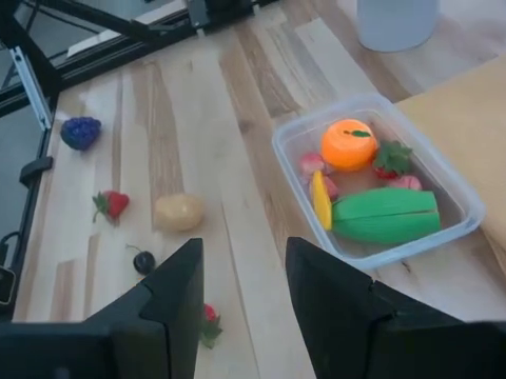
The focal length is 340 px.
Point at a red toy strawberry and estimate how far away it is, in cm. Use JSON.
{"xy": [112, 201], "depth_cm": 42.4}
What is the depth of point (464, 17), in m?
0.44
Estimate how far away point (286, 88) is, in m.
0.47
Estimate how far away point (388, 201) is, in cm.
28.5
